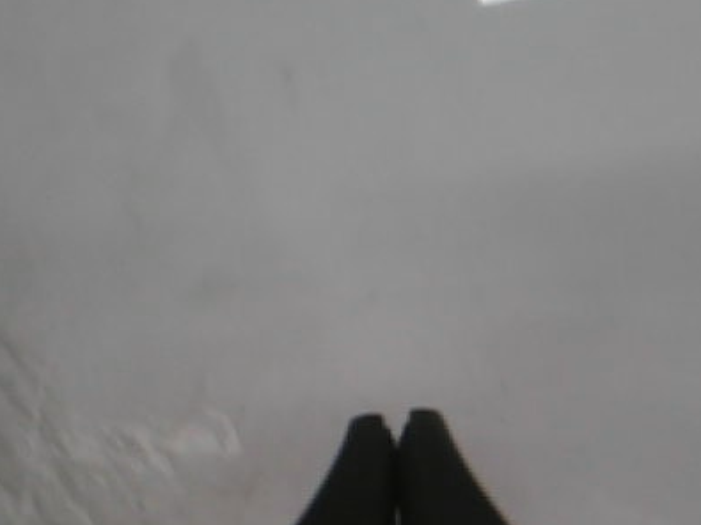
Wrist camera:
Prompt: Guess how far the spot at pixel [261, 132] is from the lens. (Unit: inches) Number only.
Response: 11.0

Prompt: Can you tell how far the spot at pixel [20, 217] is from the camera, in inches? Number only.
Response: 12.3

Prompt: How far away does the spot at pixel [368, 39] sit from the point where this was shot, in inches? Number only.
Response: 10.5

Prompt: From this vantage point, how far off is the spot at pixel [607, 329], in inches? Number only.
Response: 9.2

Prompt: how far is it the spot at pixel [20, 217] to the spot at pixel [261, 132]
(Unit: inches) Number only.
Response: 3.8

